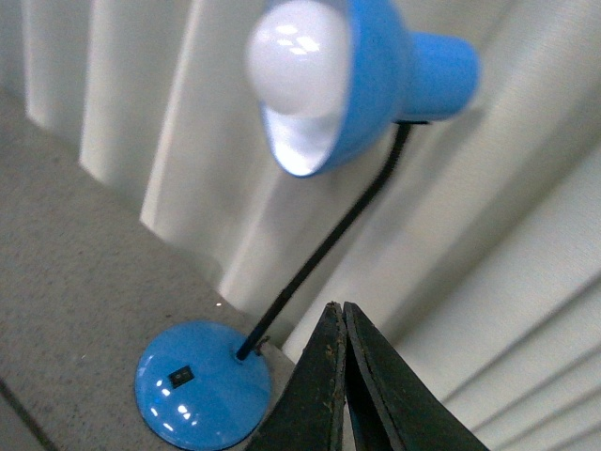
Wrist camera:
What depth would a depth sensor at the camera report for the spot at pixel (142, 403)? about 34.3 centimeters
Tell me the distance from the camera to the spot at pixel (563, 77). about 24.0 centimeters
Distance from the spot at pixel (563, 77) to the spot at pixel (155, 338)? about 42.3 centimeters
